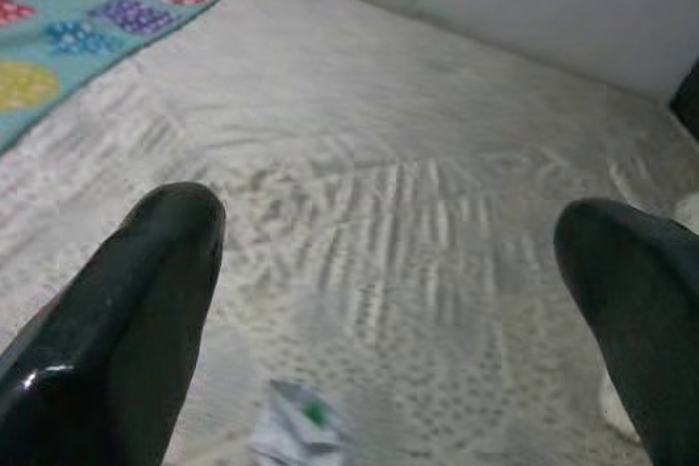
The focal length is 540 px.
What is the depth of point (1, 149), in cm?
62.9
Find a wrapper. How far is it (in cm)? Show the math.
Pixel: (303, 436)
Opposite edges: (252, 437), (340, 437)
Size in the image = 340 - 252 = 88 px
True size: about 7.7 cm
Distance from the camera = focal length * true size / size in the image = 540 * 7.7 / 88 = 47.2 cm
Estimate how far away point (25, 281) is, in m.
0.50
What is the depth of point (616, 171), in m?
1.11
